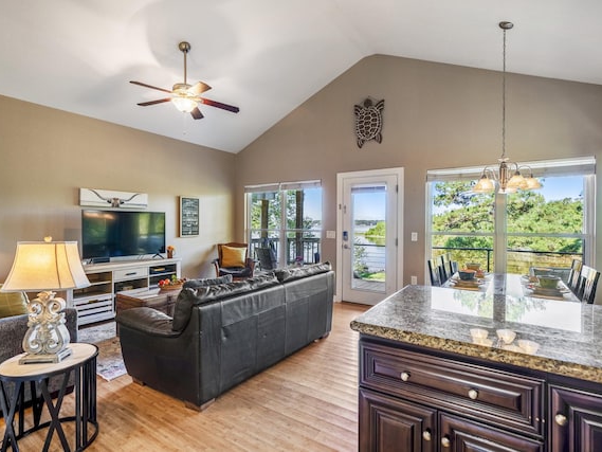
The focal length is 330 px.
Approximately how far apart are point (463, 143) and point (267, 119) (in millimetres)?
3408

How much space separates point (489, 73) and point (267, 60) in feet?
9.76

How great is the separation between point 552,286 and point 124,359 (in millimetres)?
3489

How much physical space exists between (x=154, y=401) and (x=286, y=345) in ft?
3.81

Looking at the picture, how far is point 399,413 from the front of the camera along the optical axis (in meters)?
1.24

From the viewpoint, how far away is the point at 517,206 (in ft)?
13.7

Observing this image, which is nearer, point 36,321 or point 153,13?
point 36,321

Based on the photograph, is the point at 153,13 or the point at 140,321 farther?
the point at 153,13

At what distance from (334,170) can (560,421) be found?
4831 mm

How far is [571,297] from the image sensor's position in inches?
92.1

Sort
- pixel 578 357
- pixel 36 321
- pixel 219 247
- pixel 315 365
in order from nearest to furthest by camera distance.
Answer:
pixel 578 357, pixel 36 321, pixel 315 365, pixel 219 247

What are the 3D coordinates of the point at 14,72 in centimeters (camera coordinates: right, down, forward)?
(-323, -173, 378)

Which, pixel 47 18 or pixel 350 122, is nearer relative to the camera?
pixel 47 18

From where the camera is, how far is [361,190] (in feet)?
17.4

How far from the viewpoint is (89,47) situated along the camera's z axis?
3.69m

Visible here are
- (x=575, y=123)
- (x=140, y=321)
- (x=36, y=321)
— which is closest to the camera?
(x=36, y=321)

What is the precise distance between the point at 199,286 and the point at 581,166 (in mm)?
4417

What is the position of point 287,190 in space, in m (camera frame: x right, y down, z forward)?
(-0.26, -0.68, 6.23)

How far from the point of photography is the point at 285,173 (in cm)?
618

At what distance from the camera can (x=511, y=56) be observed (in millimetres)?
3608

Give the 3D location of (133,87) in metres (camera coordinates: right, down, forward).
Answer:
(-2.24, -1.86, 4.46)

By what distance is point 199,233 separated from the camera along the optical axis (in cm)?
631

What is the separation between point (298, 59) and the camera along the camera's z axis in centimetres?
479
